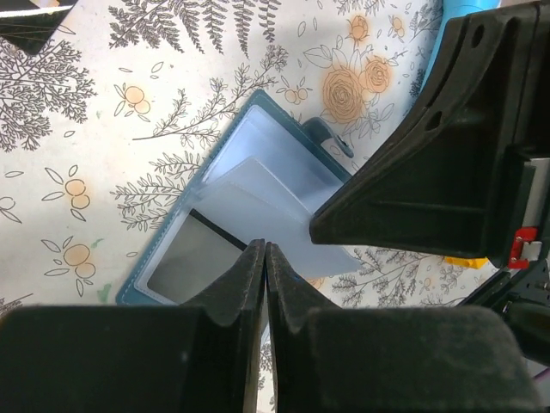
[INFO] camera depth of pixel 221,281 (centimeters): 9.6
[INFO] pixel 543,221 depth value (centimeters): 13.1
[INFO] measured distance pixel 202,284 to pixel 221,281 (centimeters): 12.7
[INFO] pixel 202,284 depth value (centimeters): 21.7
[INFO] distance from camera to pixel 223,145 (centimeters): 21.8
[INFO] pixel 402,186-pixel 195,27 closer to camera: pixel 402,186
